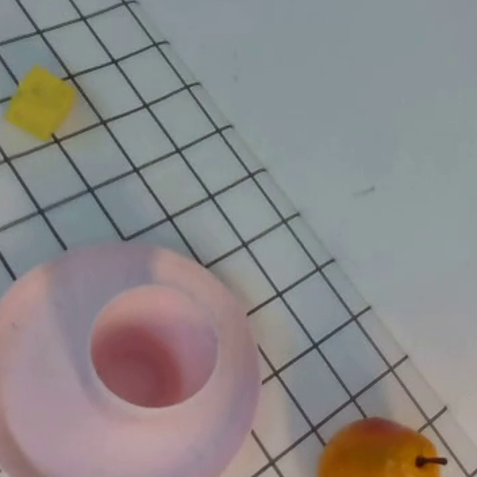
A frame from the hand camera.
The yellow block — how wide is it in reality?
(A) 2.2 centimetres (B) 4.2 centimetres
(B)
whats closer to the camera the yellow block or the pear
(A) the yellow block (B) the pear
(B)
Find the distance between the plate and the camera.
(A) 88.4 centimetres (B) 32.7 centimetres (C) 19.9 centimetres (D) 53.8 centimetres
(D)
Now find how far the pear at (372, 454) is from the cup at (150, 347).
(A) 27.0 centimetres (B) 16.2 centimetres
(B)
